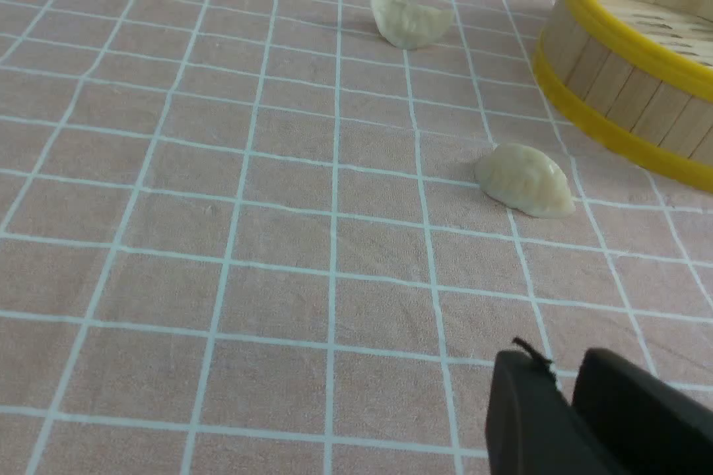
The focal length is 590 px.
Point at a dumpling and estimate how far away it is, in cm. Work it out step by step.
Pixel: (520, 177)
Edges: (482, 157), (573, 203)
Size in pixels = √((573 - 482)² + (203 - 157)²) = 102 px
Actual size ≈ 5.5 cm
Depth = focal length × actual size / size in pixels = 590 × 5.5 / 102 = 31.8 cm
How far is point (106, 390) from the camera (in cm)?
21.2
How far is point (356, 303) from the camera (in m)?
0.259
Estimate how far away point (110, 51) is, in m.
0.363
